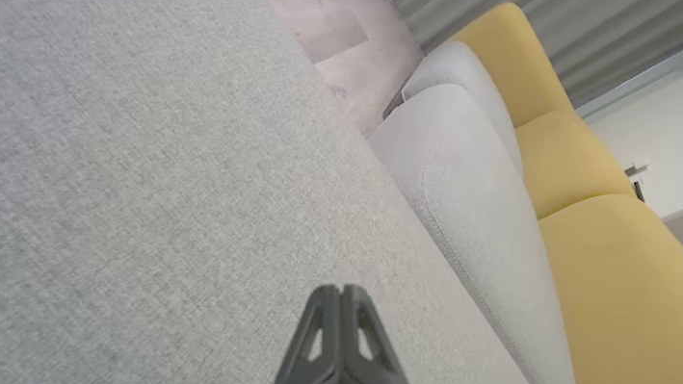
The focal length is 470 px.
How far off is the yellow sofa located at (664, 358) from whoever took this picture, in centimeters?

86 cm

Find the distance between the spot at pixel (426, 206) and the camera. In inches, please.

25 in

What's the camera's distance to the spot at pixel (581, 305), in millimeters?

1129 mm

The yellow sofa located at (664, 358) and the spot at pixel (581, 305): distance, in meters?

0.27 m

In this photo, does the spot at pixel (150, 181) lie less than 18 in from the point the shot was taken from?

yes

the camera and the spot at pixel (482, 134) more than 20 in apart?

yes

